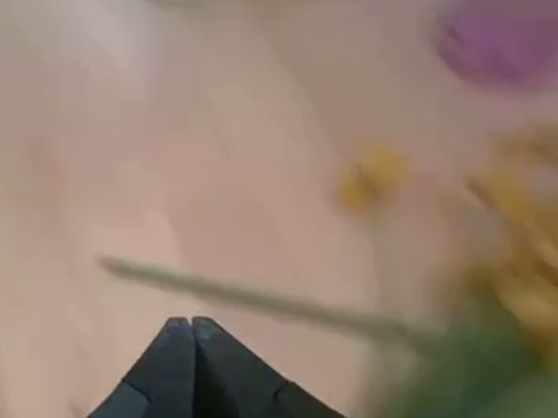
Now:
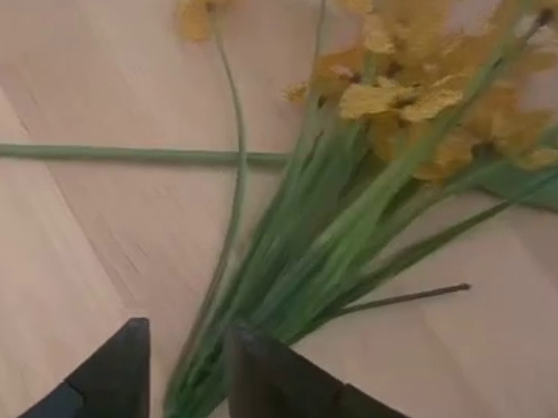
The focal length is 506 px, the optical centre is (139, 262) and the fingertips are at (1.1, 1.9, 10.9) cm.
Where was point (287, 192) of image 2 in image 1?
[430, 368]
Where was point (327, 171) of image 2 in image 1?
[479, 355]
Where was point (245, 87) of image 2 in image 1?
[394, 259]
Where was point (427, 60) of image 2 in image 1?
out of view
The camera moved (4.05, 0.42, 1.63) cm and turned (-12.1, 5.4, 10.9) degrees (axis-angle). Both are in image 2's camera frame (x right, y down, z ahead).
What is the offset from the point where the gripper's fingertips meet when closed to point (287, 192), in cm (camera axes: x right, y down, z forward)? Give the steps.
Match in image 1: (430, 368)
Lens distortion: small
Corrected for the turn = (430, 368) rotated by (12.1, -5.4, -10.9) degrees = (371, 209)
Parallax in x = 371 − 287 = 84 px
Pixels from centre = 371 − 139 = 232 px
Depth = (focal length × move right − pixels from centre × move ahead) / parallax = (506 × 4.05 − 232 × 1.63) / 84 = (2049.3 − 378.16) / 84 = 1671.14 / 84 = 19.9 cm
Right of the camera = (x − centre x) × depth / focal length = (287 − 139) × 19.9 / 506 = 5.8 cm
Down from the camera = (y − centre y) × depth / focal length = (192 − 262) × 19.9 / 506 = -2.8 cm
From the fingertips = (right, down, depth) − fingertips = (5.8, -2.8, 19.9) − (1.1, 1.9, 10.9) = (4.7, -4.7, 9.0) cm
Would the fingertips close on that exact spot? no
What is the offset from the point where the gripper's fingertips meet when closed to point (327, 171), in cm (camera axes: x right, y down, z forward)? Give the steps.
Match in image 1: (479, 355)
Lens distortion: small
Corrected for the turn = (479, 355) rotated by (12.1, -5.4, -10.9) degrees = (414, 188)
Parallax in x = 414 − 327 = 87 px
Pixels from centre = 414 − 139 = 275 px
Depth = (focal length × move right − pixels from centre × move ahead) / parallax = (506 × 4.05 − 275 × 1.63) / 87 = (2049.3 − 448.25) / 87 = 1601.05 / 87 = 18.4 cm
Right of the camera = (x − centre x) × depth / focal length = (327 − 139) × 18.4 / 506 = 6.8 cm
Down from the camera = (y − centre y) × depth / focal length = (171 − 262) × 18.4 / 506 = -3.3 cm
From the fingertips = (right, down, depth) − fingertips = (6.8, -3.3, 18.4) − (1.1, 1.9, 10.9) = (5.7, -5.2, 7.5) cm
Would the fingertips close on that exact spot? no
